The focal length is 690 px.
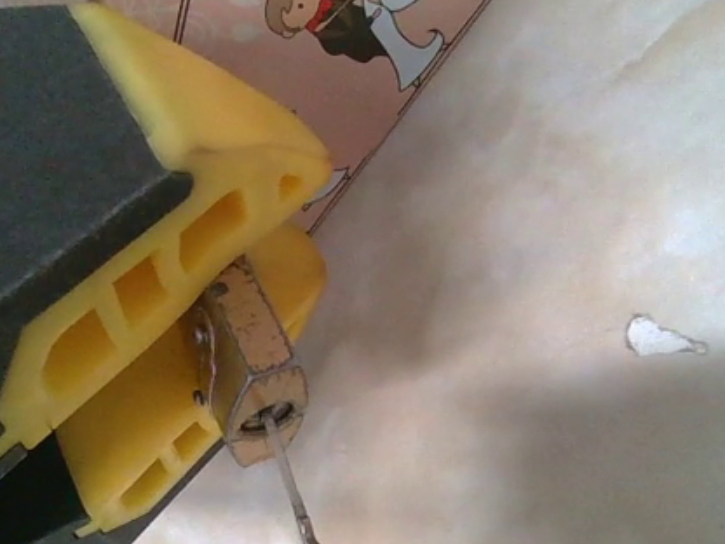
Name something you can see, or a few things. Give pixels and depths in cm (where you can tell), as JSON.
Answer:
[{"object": "padlock", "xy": [251, 363], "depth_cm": 8.9}, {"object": "key", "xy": [302, 508]}]

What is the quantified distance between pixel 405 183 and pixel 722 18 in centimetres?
6.8

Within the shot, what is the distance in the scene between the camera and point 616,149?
11.4 cm

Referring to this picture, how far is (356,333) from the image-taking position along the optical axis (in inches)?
6.11

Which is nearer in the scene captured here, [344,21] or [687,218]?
[687,218]

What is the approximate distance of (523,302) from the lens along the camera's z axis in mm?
120

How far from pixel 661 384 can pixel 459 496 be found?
4.1 centimetres

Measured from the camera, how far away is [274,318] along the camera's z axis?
94mm

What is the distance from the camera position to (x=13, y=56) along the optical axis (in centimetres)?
8.5

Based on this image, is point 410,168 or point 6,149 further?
point 410,168

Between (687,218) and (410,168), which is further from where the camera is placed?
(410,168)

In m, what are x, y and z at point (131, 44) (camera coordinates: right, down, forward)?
(-0.030, -0.029, 0.089)

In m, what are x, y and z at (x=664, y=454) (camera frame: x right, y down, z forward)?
(0.041, 0.025, 0.094)

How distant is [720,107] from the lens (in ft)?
0.333

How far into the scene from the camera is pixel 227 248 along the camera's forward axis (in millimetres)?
93

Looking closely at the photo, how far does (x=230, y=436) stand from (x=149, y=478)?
0.086ft

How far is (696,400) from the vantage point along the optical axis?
0.303ft

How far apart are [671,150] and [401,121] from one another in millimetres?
69
